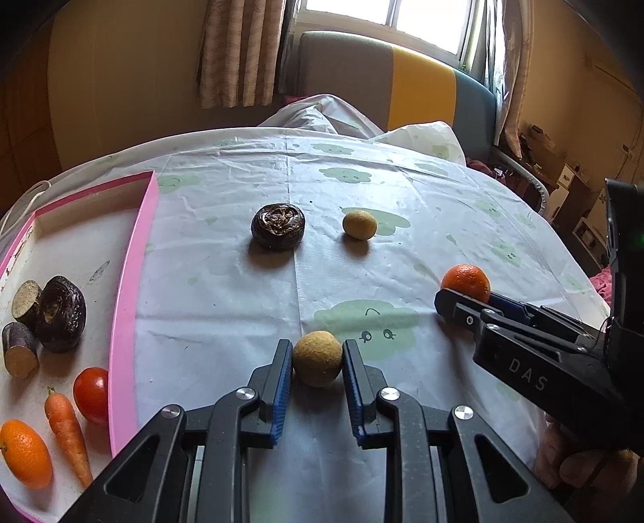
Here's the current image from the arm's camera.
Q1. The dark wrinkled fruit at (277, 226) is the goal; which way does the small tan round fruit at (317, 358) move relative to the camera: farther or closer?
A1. farther

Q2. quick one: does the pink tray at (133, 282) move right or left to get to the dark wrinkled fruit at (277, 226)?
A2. right

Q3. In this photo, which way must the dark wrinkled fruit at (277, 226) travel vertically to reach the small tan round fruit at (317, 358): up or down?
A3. down

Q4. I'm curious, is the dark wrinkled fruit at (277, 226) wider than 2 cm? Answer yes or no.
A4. yes

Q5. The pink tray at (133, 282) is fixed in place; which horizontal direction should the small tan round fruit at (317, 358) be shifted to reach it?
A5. left

